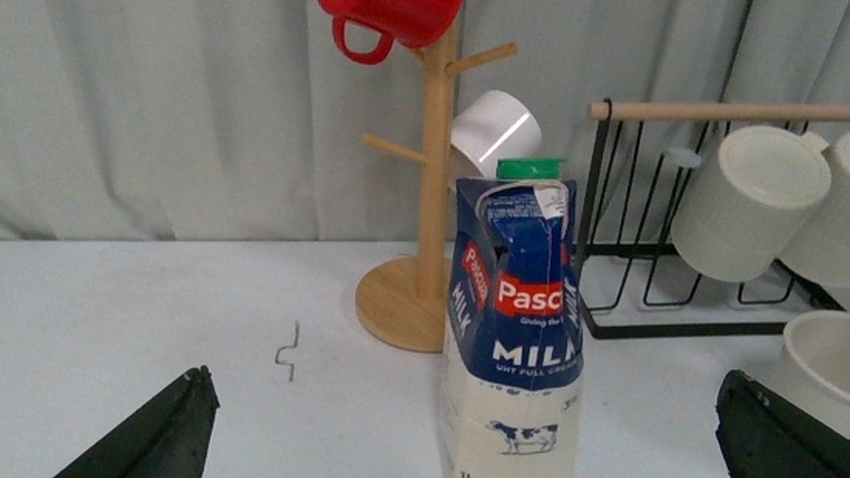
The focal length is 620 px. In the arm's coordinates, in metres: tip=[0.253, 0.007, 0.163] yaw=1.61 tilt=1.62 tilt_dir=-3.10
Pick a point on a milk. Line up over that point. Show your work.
Milk: pixel (515, 336)
Going straight down, the gripper lands: below the image
Error right in the image ≈ 0.047 m
Error up in the image ≈ 0.148 m
Image right, in the arm's axes = (cos(yaw), sin(yaw)) = (cos(1.61), sin(1.61)) = (-0.039, 0.999)
Image up, in the arm's axes = (-sin(yaw), cos(yaw)) = (-0.999, -0.039)
Move = error right × image right + error up × image up = 0.047 × (-0.039, 0.999) + 0.148 × (-0.999, -0.039) = (-0.150, 0.041) m
Goal = tip + move = (0.253, 0.007) + (-0.150, 0.041) = (0.103, 0.048) m
Length of the move = √((-0.150)² + 0.041²) = 0.156 m
Lined up already (within 0.02 m)? 0.156 ≥ 0.02, so no
